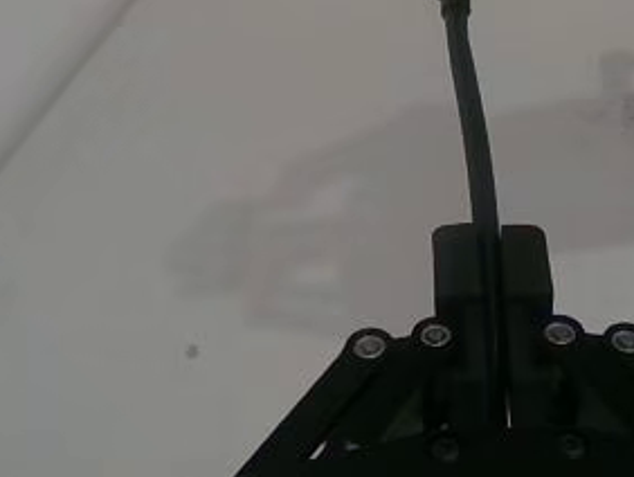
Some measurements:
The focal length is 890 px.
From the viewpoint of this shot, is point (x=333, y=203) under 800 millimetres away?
Yes.
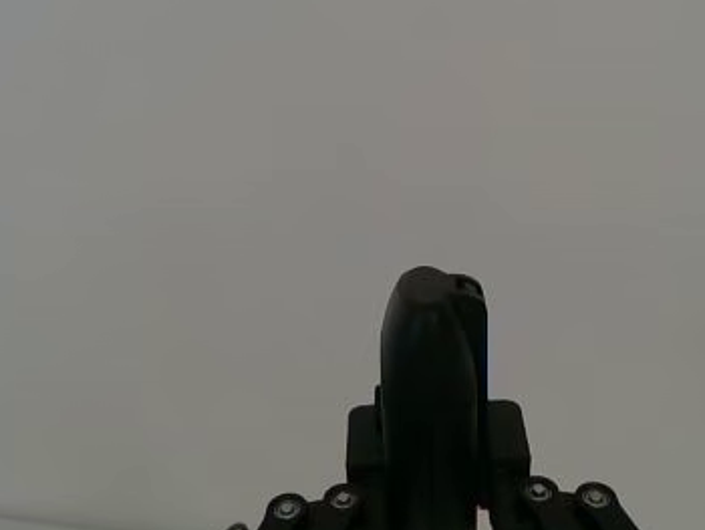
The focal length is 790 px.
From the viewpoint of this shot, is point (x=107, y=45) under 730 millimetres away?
Yes.
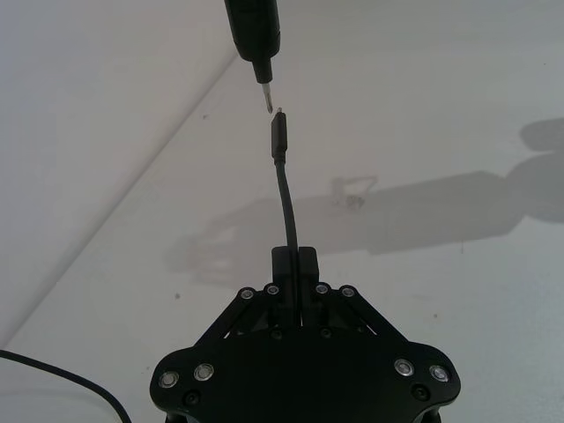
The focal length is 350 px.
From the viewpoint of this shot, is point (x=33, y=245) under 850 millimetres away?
Yes.
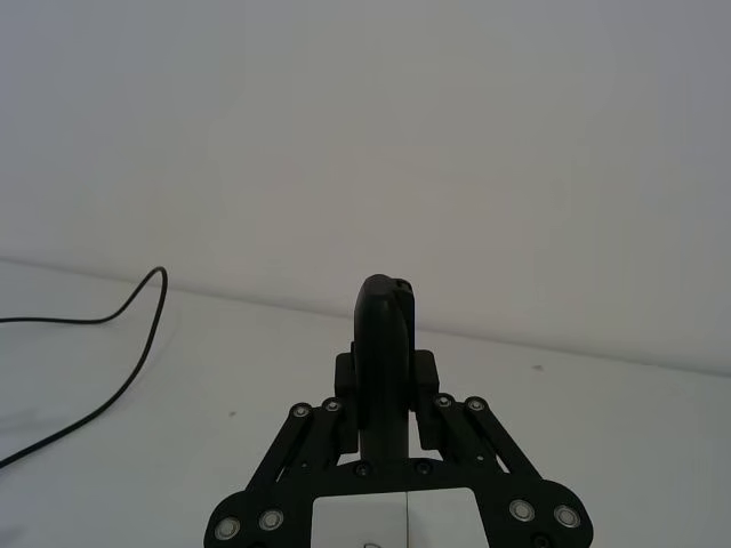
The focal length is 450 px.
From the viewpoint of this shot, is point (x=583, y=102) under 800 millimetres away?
Yes.
